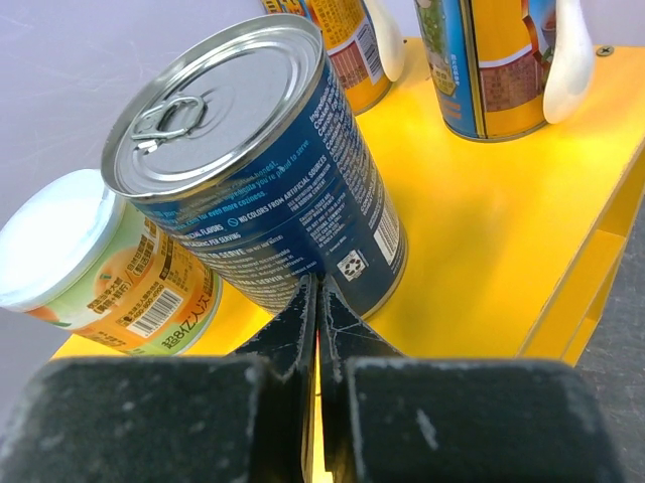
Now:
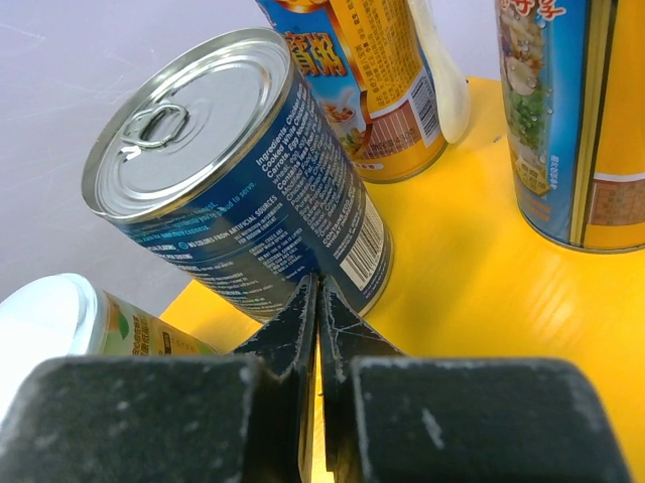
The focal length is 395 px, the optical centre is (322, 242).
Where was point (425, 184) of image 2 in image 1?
[374, 116]
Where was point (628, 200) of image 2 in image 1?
[504, 84]
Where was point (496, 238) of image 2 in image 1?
[427, 143]
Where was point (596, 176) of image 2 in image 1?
[480, 65]
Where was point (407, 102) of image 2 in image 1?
[354, 42]
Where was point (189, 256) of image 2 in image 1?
moved
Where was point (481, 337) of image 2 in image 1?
[416, 208]
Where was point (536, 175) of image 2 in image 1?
[445, 77]
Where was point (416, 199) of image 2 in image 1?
[367, 127]
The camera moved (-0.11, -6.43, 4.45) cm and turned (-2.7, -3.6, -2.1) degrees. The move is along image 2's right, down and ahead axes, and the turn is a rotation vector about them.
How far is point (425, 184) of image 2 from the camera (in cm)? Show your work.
Same point in image 1: (374, 116)
Lens distortion: small
With the camera's turn undone = (374, 116) rotated by (2.7, 3.6, 2.1) degrees = (406, 96)
Disparity in y = 96 − 184 = -88 px
Pixels from centre = 96 − 242 = -146 px
Depth = (focal length × move down − pixels from centre × move ahead) ÷ disparity = (395 × (-6.43) − (-146) × 4.45) ÷ (-88) = (-2539.85 − (-649.7)) ÷ (-88) = -1890.15 ÷ (-88) = 21.5 cm
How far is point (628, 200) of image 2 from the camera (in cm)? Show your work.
Same point in image 1: (504, 84)
Lens distortion: small
With the camera's turn undone = (504, 84) rotated by (2.7, 3.6, 2.1) degrees = (546, 64)
Disparity in y = 64 − 200 = -136 px
Pixels from centre = 64 − 242 = -178 px
Depth = (focal length × move down − pixels from centre × move ahead) ÷ disparity = (395 × (-6.43) − (-178) × 4.45) ÷ (-136) = (-2539.85 − (-792.1)) ÷ (-136) = -1747.75 ÷ (-136) = 12.9 cm
